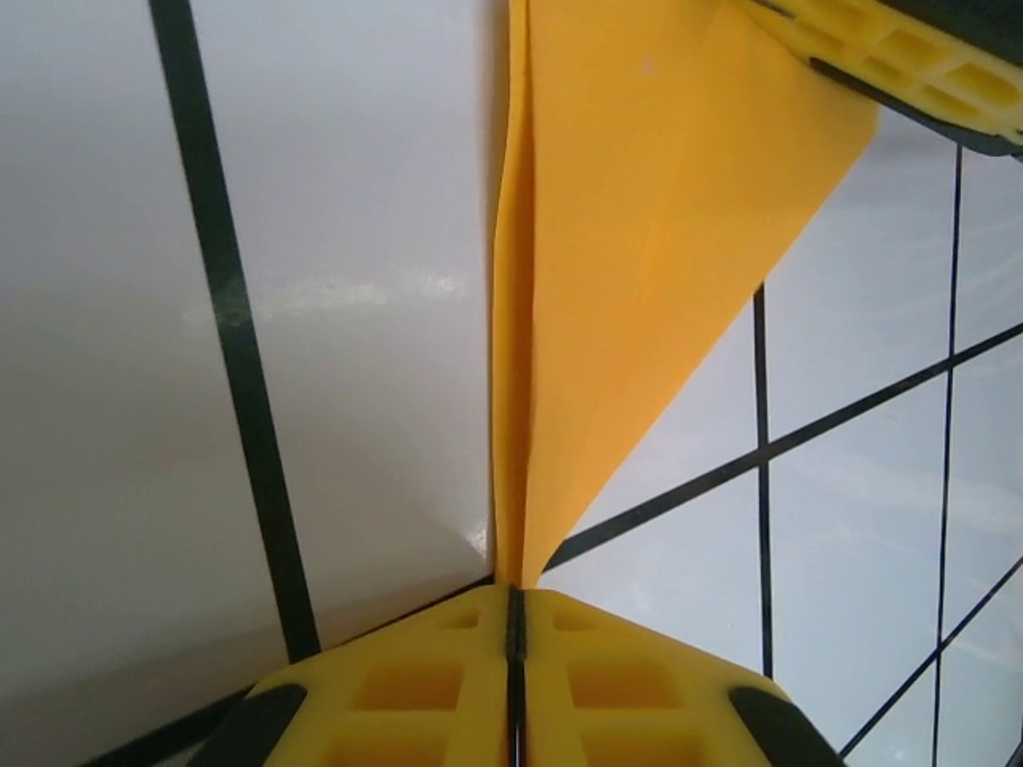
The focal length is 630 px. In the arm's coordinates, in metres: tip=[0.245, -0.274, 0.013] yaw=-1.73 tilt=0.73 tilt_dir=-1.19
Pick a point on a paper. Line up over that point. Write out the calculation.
Paper: pixel (640, 240)
Going straight down, the gripper lands at: (498, 605)
Gap right in the image: about 0.027 m
Gap up in the image: about 0.057 m
Image right, in the arm's axes = (cos(yaw), sin(yaw)) = (cos(-1.73), sin(-1.73)) = (-0.159, -0.987)
Image up, in the arm's axes = (-sin(yaw), cos(yaw)) = (0.987, -0.159)
Move = gap right * image right + gap up * image up = 0.027 * (-0.159, -0.987) + 0.057 * (0.987, -0.159) = (0.052, -0.036) m
Target = tip + move = (0.245, -0.274) + (0.052, -0.036) = (0.297, -0.310) m
Length of the move = sqrt(0.052^2 + (-0.036)^2) = 0.063 m
Lined up to begin with (within 0.02 m)? 0.063 >= 0.02, so no
